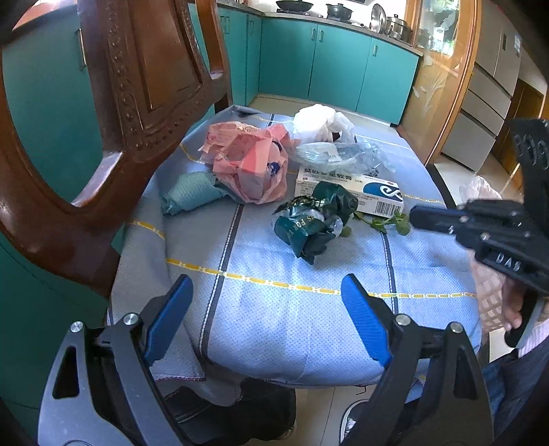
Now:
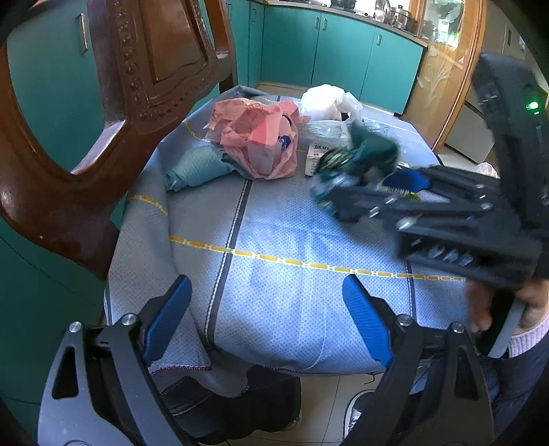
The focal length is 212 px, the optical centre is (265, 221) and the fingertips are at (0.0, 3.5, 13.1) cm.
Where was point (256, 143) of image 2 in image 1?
[246, 171]
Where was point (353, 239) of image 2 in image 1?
[338, 261]
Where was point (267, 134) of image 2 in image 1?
[257, 162]
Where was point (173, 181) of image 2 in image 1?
[169, 205]
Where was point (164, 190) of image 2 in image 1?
[161, 214]
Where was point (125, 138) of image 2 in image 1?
[123, 169]
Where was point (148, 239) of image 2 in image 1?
[146, 261]
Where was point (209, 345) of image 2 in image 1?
[203, 359]
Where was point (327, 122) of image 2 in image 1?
[317, 145]
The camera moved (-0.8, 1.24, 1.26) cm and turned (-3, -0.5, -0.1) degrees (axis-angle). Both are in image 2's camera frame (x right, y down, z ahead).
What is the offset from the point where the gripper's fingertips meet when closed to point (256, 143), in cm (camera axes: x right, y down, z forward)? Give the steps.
Match in image 1: (246, 171)
Lens distortion: too large to triangulate
Estimated depth ≈ 17.9 cm
Right of the camera ≈ -0.8 cm
Down from the camera ≈ -6.9 cm
Offset = (right, down, depth) - fingertips = (-0.8, -6.9, 17.9) - (0.0, 3.5, 13.1) = (-0.8, -10.4, 4.8) cm
Between the fingers? no
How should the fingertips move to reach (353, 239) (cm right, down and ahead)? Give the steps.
Match in image 1: (338, 261)
Lens distortion: small
With the camera's turn undone = (338, 261) rotated by (3, 0.5, 0.1) degrees = (339, 250)
Disparity in x = 339 - 353 = -14 px
Pixels from centre = 339 - 265 = 74 px
Depth = (focal length * move right - pixels from centre * move ahead) / disparity = (212 * (-0.8) - 74 * 1.26) / (-14) = (-169.6 - 93.24) / (-14) = -262.84 / (-14) = 18.8 cm
Right of the camera ≈ 8.3 cm
Down from the camera ≈ 1.7 cm
Offset = (right, down, depth) - fingertips = (8.3, 1.7, 18.8) - (0.0, 3.5, 13.1) = (8.3, -1.8, 5.7) cm
Between the fingers? no
